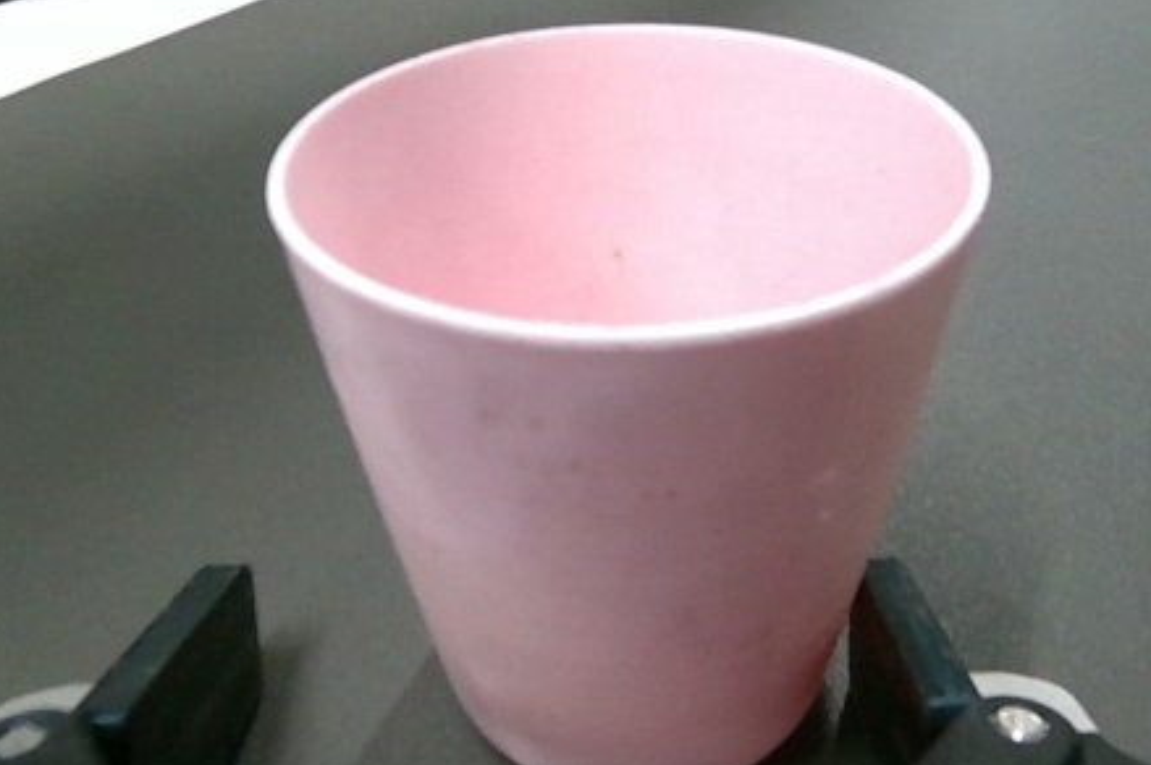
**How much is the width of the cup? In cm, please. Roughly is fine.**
Close to 6 cm.

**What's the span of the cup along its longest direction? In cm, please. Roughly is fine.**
Somewhere around 10 cm.

